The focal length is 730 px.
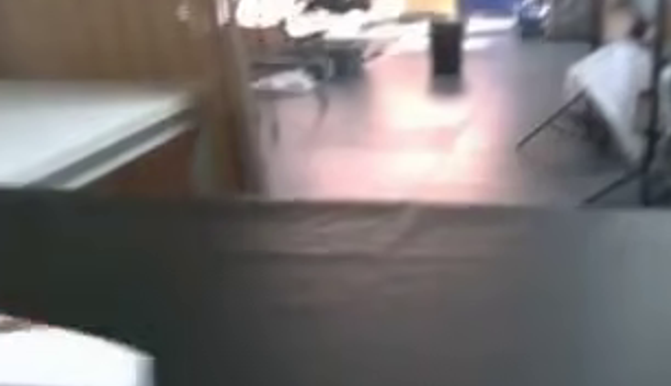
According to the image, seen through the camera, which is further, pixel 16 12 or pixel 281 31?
pixel 281 31

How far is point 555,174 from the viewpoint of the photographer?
10.162ft

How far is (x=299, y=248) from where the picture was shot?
57.9 cm

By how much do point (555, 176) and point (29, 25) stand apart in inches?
86.25

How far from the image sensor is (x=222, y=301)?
51.4cm

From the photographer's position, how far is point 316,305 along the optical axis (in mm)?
491

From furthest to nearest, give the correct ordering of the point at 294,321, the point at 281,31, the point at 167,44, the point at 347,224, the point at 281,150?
the point at 281,31, the point at 281,150, the point at 167,44, the point at 347,224, the point at 294,321

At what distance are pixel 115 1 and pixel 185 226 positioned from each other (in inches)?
39.60

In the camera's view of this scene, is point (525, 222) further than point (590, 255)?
Yes

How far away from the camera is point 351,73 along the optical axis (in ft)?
18.11

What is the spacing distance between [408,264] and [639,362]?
0.19 m

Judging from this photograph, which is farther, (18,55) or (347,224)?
(18,55)

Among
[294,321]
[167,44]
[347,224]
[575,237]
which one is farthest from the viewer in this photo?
[167,44]

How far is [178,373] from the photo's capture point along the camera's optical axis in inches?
17.04

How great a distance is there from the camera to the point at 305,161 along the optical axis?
358.5 cm

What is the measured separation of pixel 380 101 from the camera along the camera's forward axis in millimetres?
4599

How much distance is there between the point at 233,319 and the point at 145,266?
0.12 m

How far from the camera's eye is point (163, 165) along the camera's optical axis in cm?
123.4

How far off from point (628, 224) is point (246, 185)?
818 millimetres

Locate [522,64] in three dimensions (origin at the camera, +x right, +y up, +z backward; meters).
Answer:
(1.394, 0.944, -5.318)

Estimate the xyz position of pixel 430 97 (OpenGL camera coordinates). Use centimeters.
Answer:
(61.5, 60.1, -462.1)

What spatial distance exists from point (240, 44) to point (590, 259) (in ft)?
2.49

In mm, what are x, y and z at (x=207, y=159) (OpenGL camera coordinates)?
(-228, 59, -1339)
